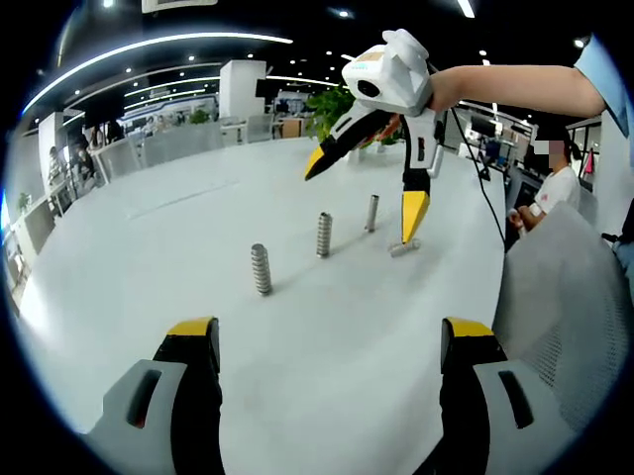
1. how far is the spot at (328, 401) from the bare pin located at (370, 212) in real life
Roughly 24.9 cm.
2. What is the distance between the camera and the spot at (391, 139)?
Roughly 67.3 cm.
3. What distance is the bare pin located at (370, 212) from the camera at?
Roughly 30.3 cm.
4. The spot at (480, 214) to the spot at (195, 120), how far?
Roughly 342.0 cm.
